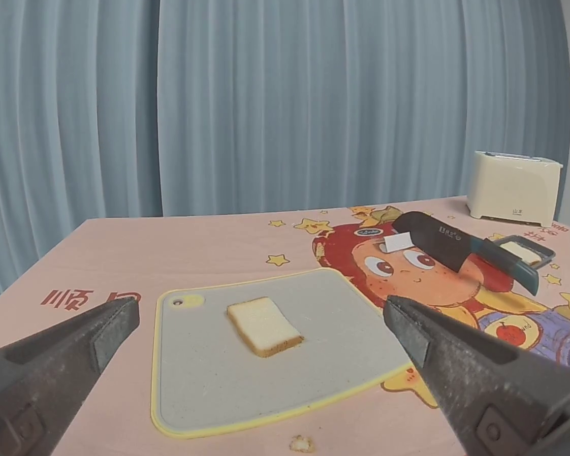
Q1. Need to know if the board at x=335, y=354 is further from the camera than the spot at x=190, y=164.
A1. No.

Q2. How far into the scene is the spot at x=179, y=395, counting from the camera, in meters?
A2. 0.208 meters.

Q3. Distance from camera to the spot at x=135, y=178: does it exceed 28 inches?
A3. Yes.

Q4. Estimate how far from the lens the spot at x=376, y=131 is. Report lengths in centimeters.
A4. 118.5 centimeters.

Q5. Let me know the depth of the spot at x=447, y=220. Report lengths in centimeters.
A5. 60.9 centimeters.

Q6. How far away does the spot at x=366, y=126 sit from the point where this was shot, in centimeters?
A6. 117.1 centimeters.

